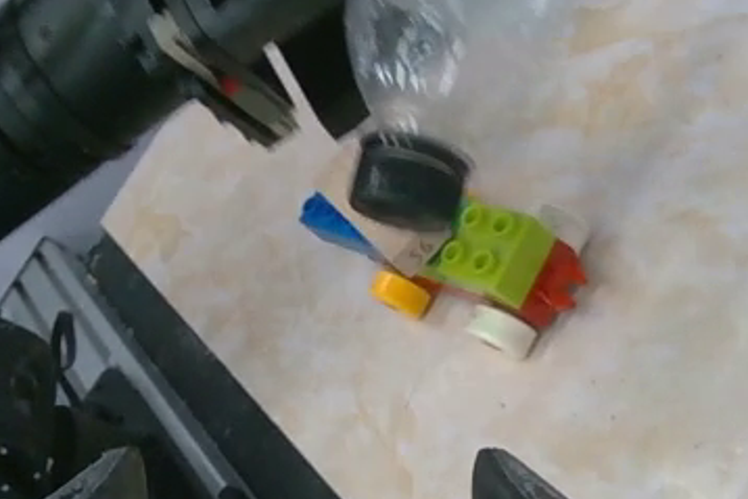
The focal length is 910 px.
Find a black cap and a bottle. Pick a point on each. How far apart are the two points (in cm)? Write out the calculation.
Black cap: pixel (410, 176), depth ≈ 22.7 cm
Bottle: pixel (460, 15), depth ≈ 22.3 cm
Difference across the image ≈ 4.1 cm
Depth difference = 22.7 - 22.3 = 0.4 cm
Total distance = √(difference across the image² + depth difference²) = √(4.1² + 0.4²) = 4.1 cm
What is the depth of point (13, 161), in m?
0.275
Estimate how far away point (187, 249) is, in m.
0.586
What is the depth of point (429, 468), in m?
0.382
